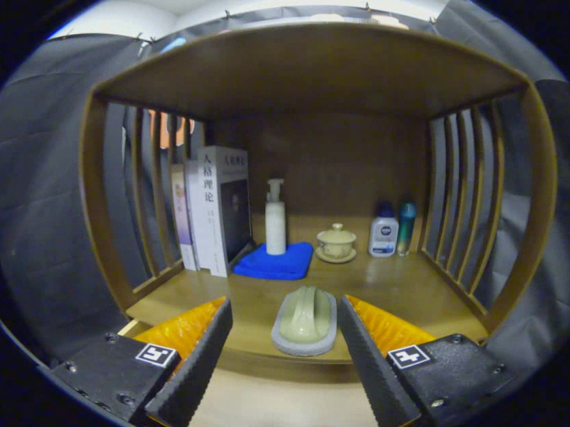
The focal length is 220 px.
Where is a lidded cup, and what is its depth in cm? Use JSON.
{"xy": [336, 242], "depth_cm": 42.6}
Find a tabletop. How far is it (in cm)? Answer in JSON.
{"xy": [407, 287], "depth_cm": 33.1}
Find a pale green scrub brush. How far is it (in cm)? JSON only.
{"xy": [304, 321], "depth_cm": 21.0}
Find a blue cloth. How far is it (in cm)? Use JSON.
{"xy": [274, 263], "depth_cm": 41.0}
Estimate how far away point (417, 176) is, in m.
0.44
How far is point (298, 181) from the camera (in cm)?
49.3
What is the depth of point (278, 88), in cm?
29.8
